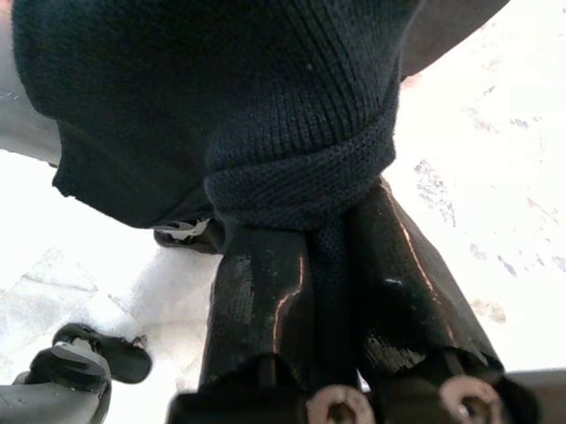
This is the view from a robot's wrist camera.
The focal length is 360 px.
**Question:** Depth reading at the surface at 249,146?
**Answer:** ~6.5 cm

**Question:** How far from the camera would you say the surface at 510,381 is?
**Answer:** ~6.8 cm

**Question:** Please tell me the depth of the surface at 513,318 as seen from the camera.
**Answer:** ~79.6 cm

